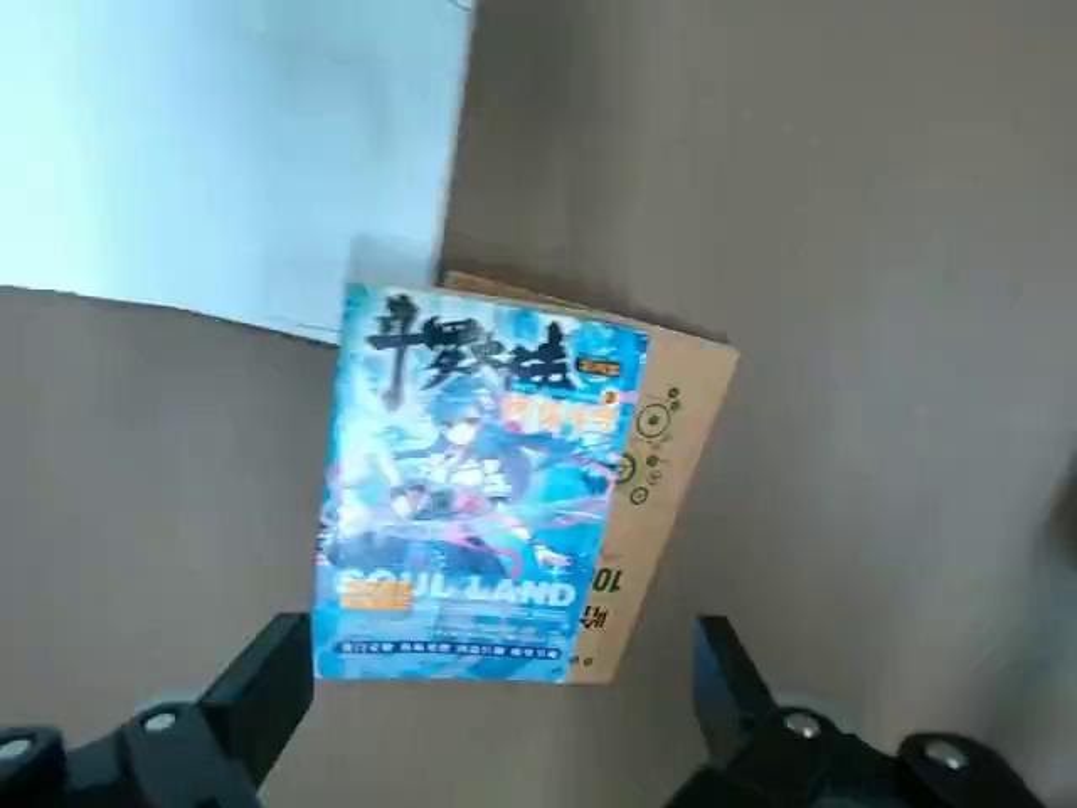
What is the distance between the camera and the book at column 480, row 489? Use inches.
Somewhere near 12.9in.
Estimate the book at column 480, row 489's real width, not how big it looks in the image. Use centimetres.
Around 14.2cm across.
